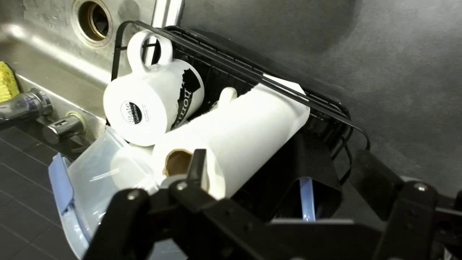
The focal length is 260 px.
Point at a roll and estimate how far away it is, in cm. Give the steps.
Pixel: (243, 131)
Edge pixels: (214, 110), (250, 177)
Size in pixels = √((250 − 214)² + (177 − 110)²) = 76 px
Real size ≈ 6.4 cm
Depth = focal length × real size ÷ size in pixels = 260 × 6.4 ÷ 76 = 21.9 cm
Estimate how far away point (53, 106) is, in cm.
58.0
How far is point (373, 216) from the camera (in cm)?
43.5
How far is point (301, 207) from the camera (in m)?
0.312
